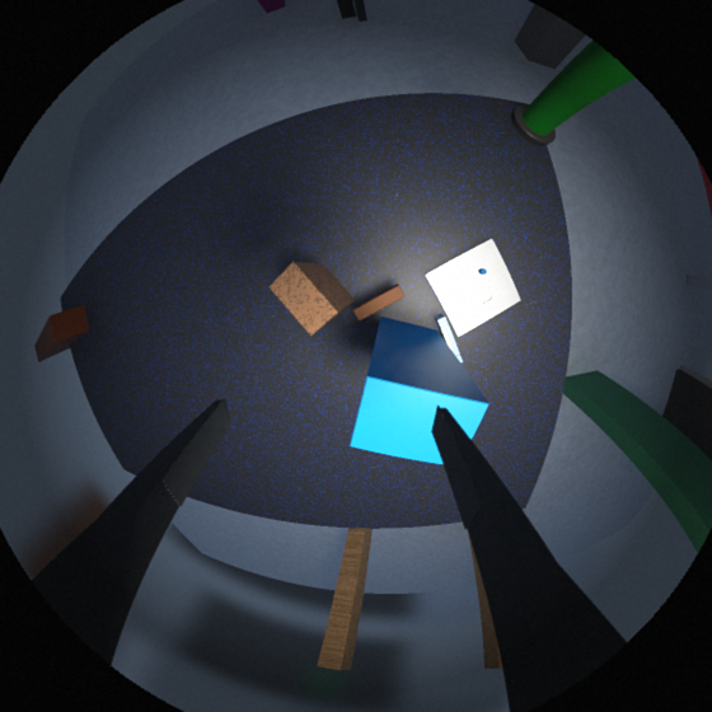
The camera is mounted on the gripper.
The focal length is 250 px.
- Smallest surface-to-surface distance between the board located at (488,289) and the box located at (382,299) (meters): 0.043
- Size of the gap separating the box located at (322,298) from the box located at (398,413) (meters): 0.049
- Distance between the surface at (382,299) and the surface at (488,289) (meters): 0.175
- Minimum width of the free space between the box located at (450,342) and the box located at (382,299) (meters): 0.061
